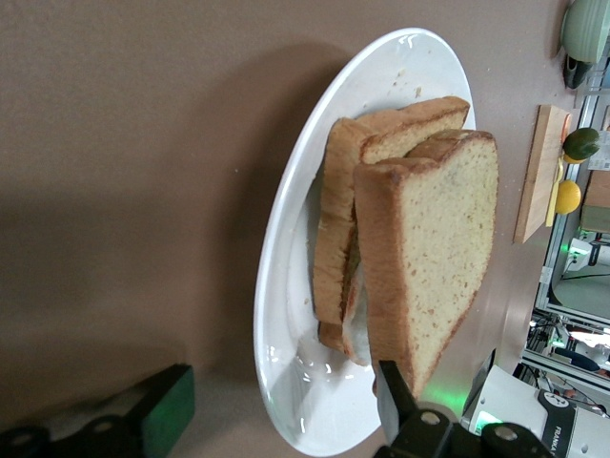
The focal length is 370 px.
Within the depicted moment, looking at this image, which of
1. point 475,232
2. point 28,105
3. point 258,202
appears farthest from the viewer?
point 475,232

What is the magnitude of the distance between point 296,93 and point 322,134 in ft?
0.109

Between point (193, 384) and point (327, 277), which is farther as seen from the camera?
point (327, 277)

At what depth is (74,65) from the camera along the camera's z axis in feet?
0.310

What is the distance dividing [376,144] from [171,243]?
86 millimetres

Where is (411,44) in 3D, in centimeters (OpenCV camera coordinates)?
(4.6, -8.4, 16.3)

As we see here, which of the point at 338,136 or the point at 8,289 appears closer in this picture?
the point at 8,289

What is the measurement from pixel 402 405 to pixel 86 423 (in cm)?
10.1

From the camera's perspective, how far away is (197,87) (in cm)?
12.2

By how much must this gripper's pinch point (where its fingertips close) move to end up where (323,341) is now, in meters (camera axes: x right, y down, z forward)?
(0.018, -0.006, 0.028)

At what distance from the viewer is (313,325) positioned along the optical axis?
0.613 feet

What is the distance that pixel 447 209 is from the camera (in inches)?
6.88

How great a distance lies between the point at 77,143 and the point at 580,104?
121.9 centimetres

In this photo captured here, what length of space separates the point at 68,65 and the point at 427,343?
17.5 cm

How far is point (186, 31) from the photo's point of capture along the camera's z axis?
0.379 ft

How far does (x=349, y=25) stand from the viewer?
17.8 cm

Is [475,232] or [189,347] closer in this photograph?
[189,347]

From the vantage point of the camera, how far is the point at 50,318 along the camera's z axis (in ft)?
0.334

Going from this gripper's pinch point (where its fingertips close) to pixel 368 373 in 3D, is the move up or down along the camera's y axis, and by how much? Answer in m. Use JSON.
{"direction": "down", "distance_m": 0.031}

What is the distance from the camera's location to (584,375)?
1.185 metres

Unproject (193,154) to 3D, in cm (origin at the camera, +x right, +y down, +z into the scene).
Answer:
(-3.9, -2.7, 12.6)

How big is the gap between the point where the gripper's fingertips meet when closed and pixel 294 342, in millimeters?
15

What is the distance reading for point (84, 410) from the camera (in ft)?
0.378

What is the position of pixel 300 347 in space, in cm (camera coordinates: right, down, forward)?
(-0.4, 5.6, 18.1)

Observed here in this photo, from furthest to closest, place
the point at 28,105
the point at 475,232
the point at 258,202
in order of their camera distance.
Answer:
the point at 475,232
the point at 258,202
the point at 28,105

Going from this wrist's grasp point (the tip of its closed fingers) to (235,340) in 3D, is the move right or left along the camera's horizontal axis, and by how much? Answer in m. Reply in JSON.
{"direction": "left", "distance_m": 0.021}

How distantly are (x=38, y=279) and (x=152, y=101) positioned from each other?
0.059m
